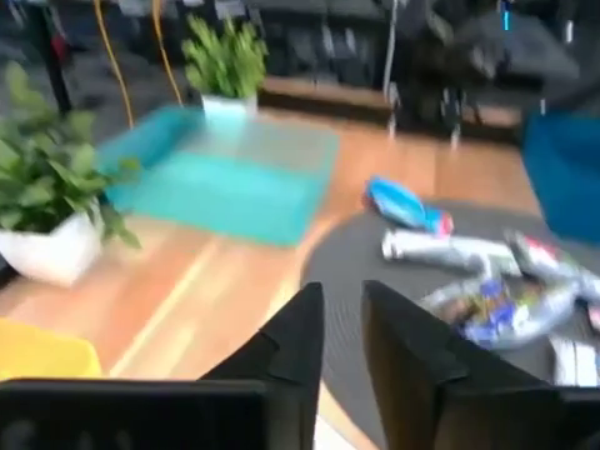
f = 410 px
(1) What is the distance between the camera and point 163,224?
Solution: Somewhere near 46.5 cm.
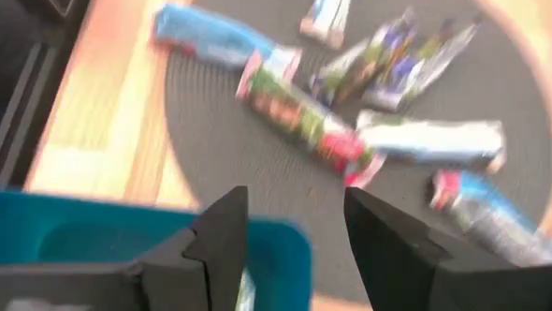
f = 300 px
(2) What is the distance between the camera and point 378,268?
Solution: Somewhere near 8.2 cm.
